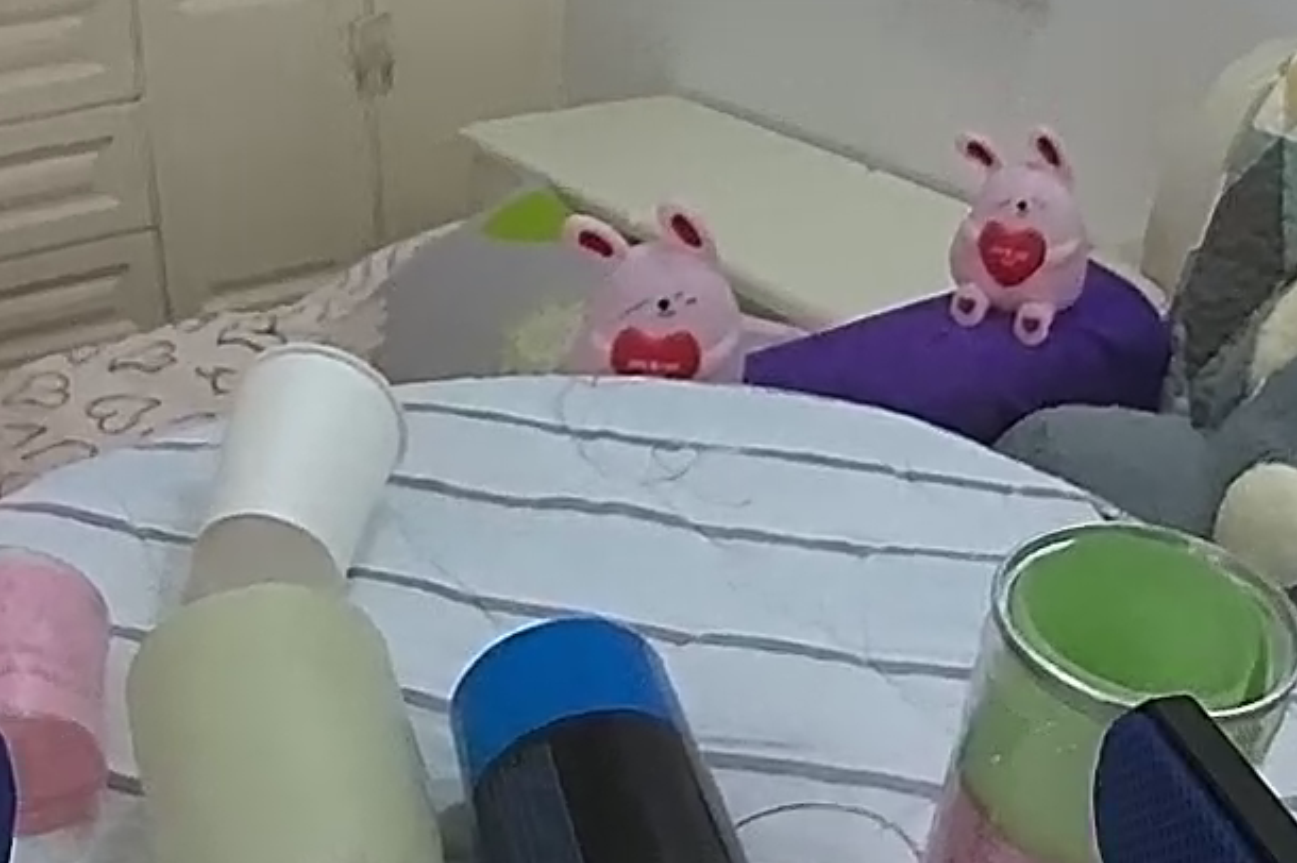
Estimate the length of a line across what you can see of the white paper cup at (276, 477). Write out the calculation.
Physical size ≈ 6.1 cm
Endpoints: (220, 462), (380, 506)
Size in pixels = √((380 − 220)² + (506 − 462)²) = 166 px
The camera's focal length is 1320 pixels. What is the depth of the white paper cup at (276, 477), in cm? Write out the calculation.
Depth = focal length × physical size ÷ size in pixels = 1320 × 6.1 ÷ 166 = 48.5 cm
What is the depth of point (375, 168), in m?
2.259
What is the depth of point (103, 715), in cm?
35.9
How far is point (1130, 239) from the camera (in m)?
1.347
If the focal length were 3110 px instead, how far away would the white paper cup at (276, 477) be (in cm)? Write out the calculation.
Depth = focal length × physical size ÷ size in pixels = 3110 × 6.1 ÷ 166 = 114.3 cm
